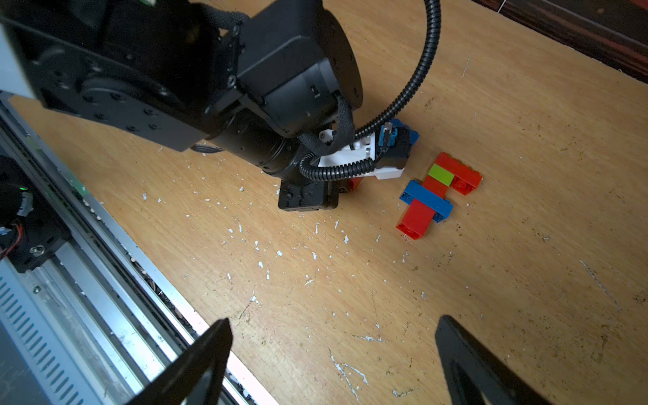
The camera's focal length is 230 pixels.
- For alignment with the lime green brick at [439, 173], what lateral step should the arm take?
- right: 150 millimeters
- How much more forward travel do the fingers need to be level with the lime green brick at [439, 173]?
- 232 millimeters
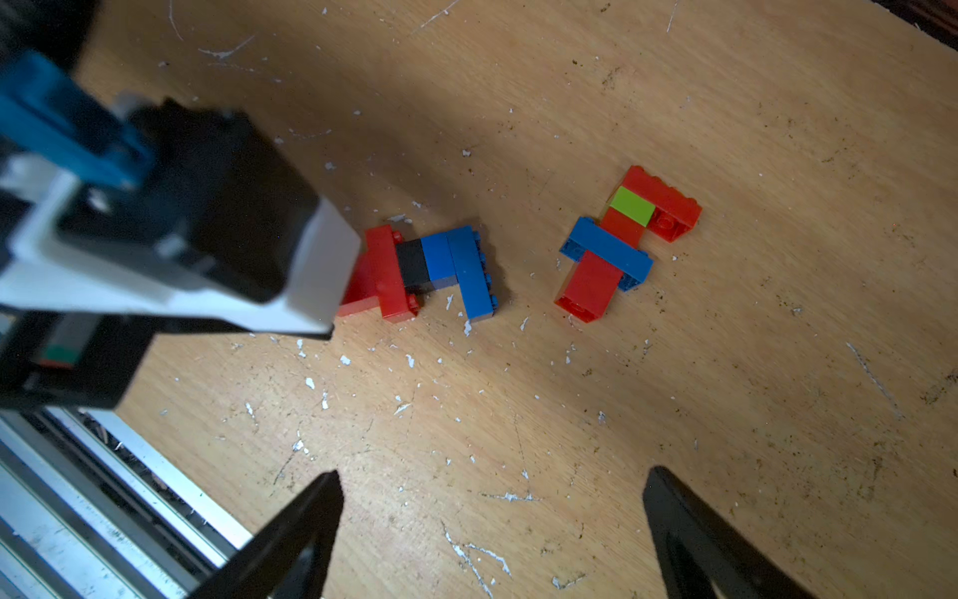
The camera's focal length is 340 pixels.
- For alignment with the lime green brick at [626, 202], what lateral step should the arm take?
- right: 106 millimeters
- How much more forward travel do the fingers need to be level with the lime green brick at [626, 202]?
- 199 millimeters
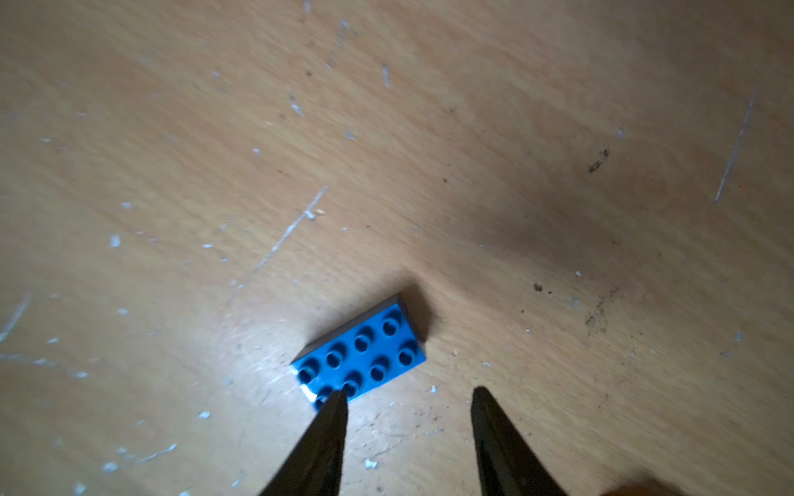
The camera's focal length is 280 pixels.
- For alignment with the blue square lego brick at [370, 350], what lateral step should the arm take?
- left: 16 millimeters
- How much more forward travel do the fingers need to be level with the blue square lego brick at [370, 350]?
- 39 millimeters
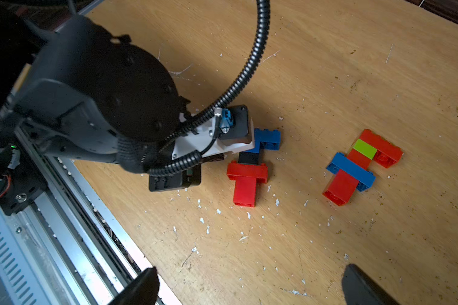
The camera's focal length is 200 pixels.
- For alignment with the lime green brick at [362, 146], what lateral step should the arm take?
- right: 176 millimeters
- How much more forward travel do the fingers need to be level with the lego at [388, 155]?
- 217 millimeters
